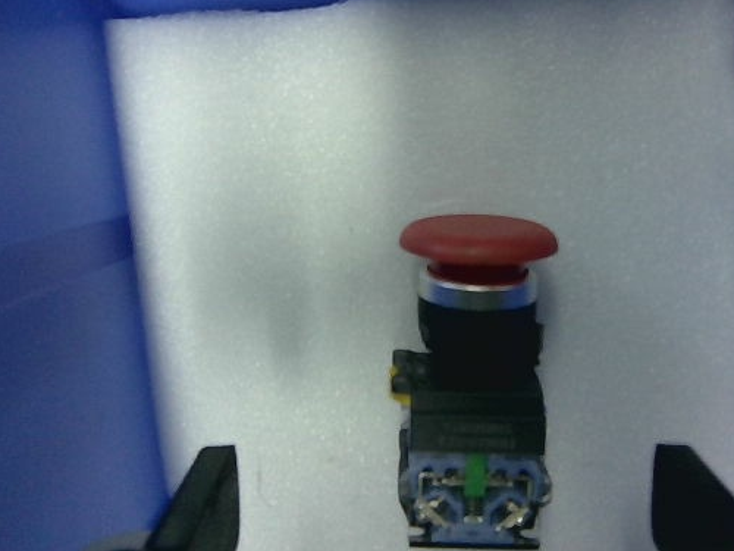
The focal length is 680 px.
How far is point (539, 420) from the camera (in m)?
0.162
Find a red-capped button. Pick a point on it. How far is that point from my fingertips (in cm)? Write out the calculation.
Where the fingertips would meet: at (451, 458), depth ≈ 16.0 cm
Red-capped button: at (480, 249), depth ≈ 15.4 cm
Ahead = object depth - fingertip depth = 15.4 - 16.0 = -0.6 cm
Right of the fingertips ≈ 0.6 cm
Down from the fingertips ≈ -5.0 cm
Straight-line distance = √(ahead² + right² + down²) = √((-0.6)² + 0.6² + (-5.0)²) = 5.1 cm
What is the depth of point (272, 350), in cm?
19.2
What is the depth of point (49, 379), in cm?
14.8
